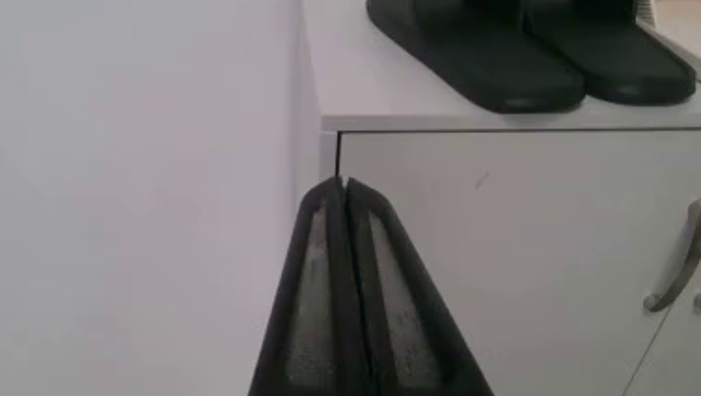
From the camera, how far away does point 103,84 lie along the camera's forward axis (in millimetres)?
480

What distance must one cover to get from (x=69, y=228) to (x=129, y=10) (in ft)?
0.710

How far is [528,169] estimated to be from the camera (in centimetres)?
29.3

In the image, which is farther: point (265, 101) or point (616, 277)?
point (265, 101)

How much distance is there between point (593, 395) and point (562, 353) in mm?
56

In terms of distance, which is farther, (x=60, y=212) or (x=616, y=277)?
(x=60, y=212)

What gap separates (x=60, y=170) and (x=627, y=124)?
442 mm

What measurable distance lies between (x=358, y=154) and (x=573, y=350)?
201 mm

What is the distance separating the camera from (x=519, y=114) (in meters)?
0.276

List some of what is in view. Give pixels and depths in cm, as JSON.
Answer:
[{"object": "black slippers", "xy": [532, 27], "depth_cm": 33.6}]

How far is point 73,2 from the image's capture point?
1.457 feet

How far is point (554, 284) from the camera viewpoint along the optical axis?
0.340 meters

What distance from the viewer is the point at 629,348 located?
1.258 feet

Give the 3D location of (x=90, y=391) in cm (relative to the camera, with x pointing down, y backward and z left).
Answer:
(22.4, -66.8, 30.3)

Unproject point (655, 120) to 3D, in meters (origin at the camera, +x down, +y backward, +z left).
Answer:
(-0.035, -0.291, -0.137)

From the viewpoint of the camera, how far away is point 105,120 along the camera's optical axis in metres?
0.495

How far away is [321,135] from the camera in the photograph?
10.51 inches

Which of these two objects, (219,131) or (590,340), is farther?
(219,131)
